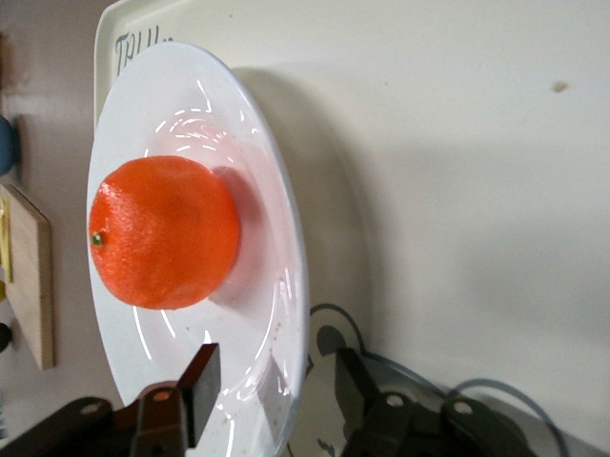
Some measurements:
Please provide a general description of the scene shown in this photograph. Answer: A glossy orange citrus fruit rests on a white plate, which sits on a cream-coloured tray with dark printed decoration. Two dark gripper fingers extend into view from the bottom edge. Part of a wooden board and a blue object are visible at the left edge.
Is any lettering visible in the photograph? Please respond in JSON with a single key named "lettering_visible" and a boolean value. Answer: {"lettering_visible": true}
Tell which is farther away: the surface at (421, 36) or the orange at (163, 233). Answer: orange at (163, 233)
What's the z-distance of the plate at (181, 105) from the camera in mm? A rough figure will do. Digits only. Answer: 178
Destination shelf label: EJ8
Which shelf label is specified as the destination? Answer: Shelf EJ8
